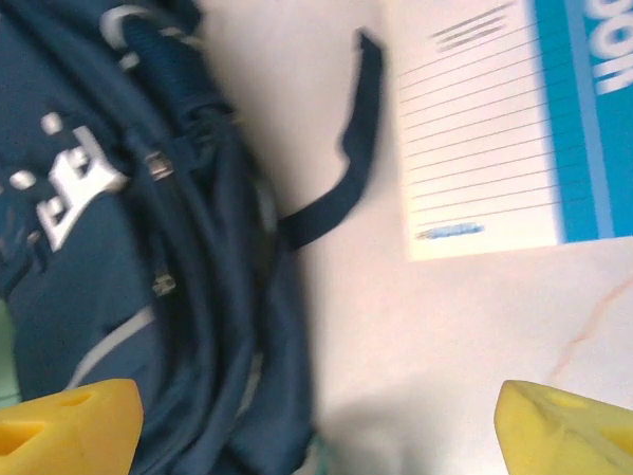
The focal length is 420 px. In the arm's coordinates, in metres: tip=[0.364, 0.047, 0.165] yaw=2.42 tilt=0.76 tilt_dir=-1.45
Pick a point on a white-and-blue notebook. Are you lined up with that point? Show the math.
White-and-blue notebook: pixel (522, 97)
Where the gripper would land if lowered vertically: (484, 324)
Offset right in the image ≈ 0.020 m
Offset up in the image ≈ 0.114 m
Image right, in the arm's axes = (cos(yaw), sin(yaw)) = (cos(2.42), sin(2.42)) = (-0.751, 0.661)
Image up, in the arm's axes = (-sin(yaw), cos(yaw)) = (-0.661, -0.751)
Move = offset right × image right + offset up × image up = 0.020 × (-0.751, 0.661) + 0.114 × (-0.661, -0.751) = (-0.090, -0.072) m
Target = tip + move = (0.364, 0.047) + (-0.090, -0.072) = (0.274, -0.025) m
Length of the move = √((-0.090)² + (-0.072)²) = 0.115 m
Lined up (within 0.02 m)? 0.115 ≥ 0.02, so no
